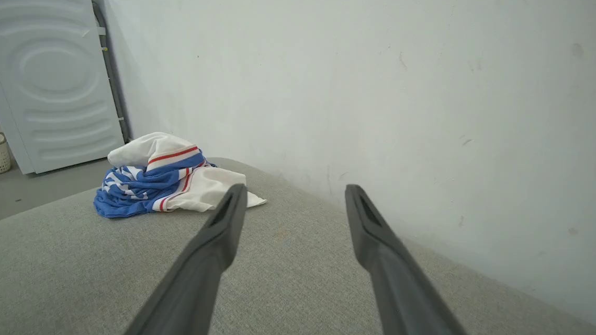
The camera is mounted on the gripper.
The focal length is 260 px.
What's the distance to the surface at <480, 166> from the camera position, in centimetres? Reply in plain English.
Measured from the camera, the surface at <480, 166> is 36.2 cm away.
What's the distance to the surface at <51, 39> from the camera position, in centimetres? Reply in plain English.
Measured from the camera, the surface at <51, 39> is 108.3 cm away.
What's the distance to the surface at <107, 141> from the camera position, in centimetres? Reply in plain English.
Measured from the camera, the surface at <107, 141> is 137.8 cm away.
What's the distance to the surface at <505, 224> from the camera position, in centimetres? Reply in plain English.
Measured from the camera, the surface at <505, 224> is 36.3 cm away.
What's the distance to the surface at <163, 128> from the camera position, in centimetres? Reply in plain English.
Measured from the camera, the surface at <163, 128> is 113.4 cm away.
What's the distance to the surface at <148, 178> from the camera position, in centimetres? Reply in plain English.
Measured from the camera, the surface at <148, 178> is 37.1 cm away.
